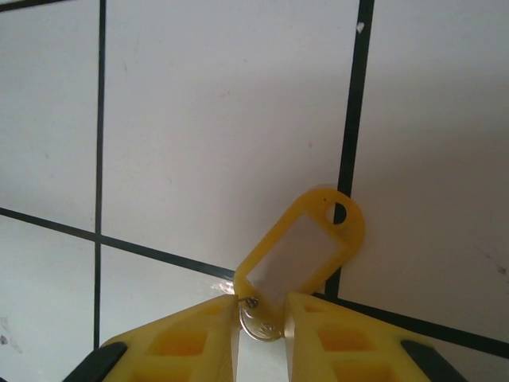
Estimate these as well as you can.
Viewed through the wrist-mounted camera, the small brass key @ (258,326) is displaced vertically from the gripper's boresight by 1.3 cm down.
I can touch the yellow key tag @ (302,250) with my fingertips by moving 1.2 cm right, 1.5 cm up and 0.9 cm forward.
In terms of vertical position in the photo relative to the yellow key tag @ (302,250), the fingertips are further down.
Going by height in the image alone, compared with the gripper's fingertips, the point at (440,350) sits lower.
